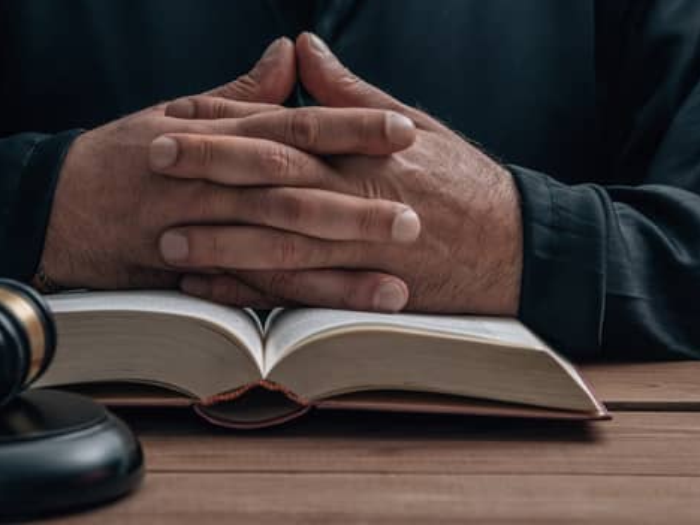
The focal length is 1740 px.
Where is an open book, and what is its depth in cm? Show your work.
Position in the image: (305, 359)
Opposite edges: (59, 346), (588, 386)
Span in the image = sqrt((588 - 59)**2 + (386 - 346)**2) = 531 px
Real span ~ 23.0 cm
Depth = focal length * real span / span in the image = 1740 * 23.0 / 531 = 75.4 cm
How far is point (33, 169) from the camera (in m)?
0.937
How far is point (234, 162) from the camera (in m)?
0.900
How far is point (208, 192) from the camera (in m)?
0.911
